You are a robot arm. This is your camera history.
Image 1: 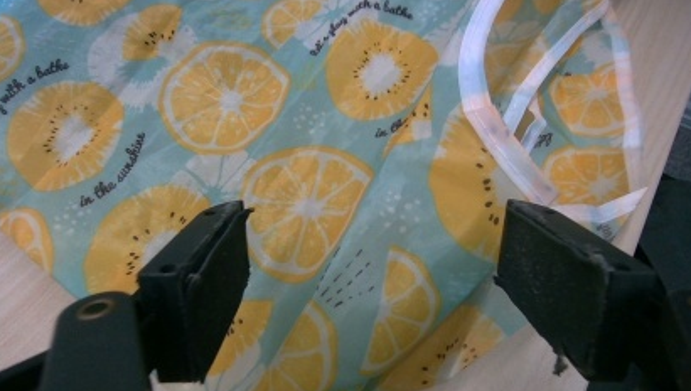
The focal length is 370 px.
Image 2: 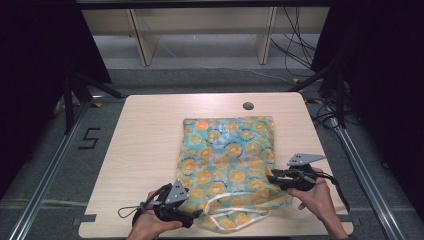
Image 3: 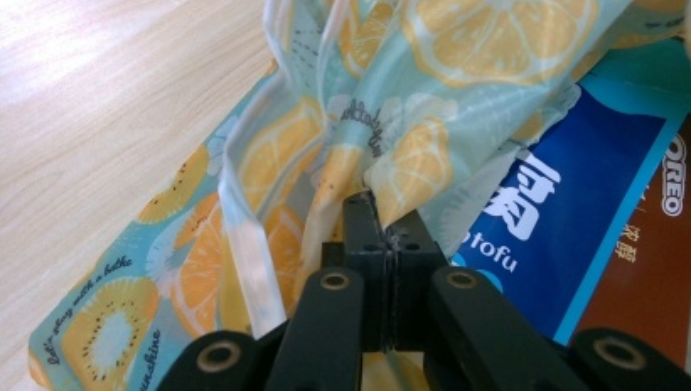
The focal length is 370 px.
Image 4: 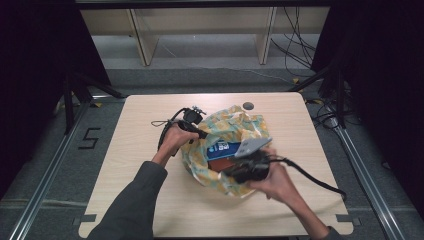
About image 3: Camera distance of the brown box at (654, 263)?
142 millimetres
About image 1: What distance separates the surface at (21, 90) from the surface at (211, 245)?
136 millimetres
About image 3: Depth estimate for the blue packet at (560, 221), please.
142 millimetres
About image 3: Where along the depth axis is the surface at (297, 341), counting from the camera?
56 millimetres
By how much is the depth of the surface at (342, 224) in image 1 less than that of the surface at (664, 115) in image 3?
25 millimetres
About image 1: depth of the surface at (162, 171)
138 millimetres
